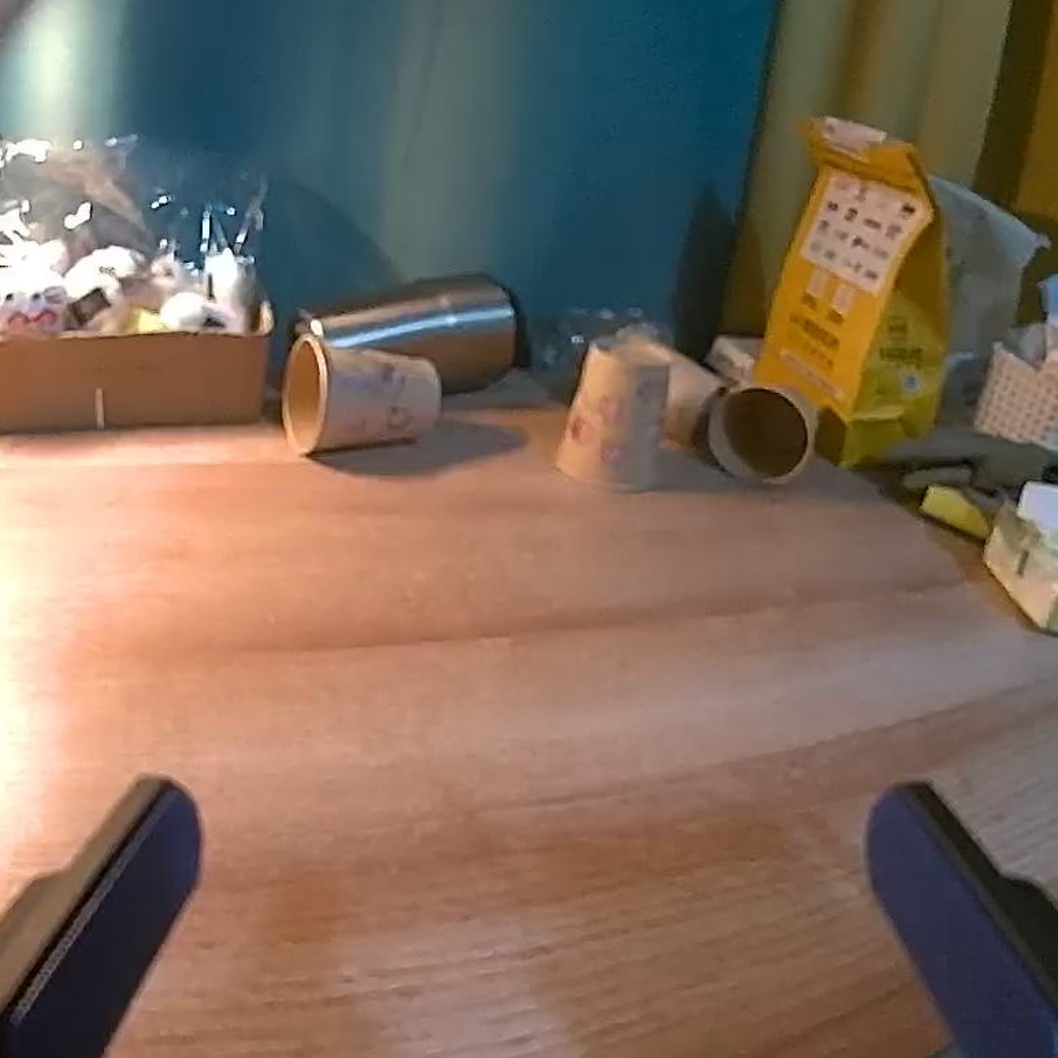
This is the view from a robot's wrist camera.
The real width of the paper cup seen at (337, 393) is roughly 6.1 cm.
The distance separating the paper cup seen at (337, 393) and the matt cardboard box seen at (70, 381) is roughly 17.8 cm.
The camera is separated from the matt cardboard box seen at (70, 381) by 46.8 cm.
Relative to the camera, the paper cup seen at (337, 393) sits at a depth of 48.3 cm.
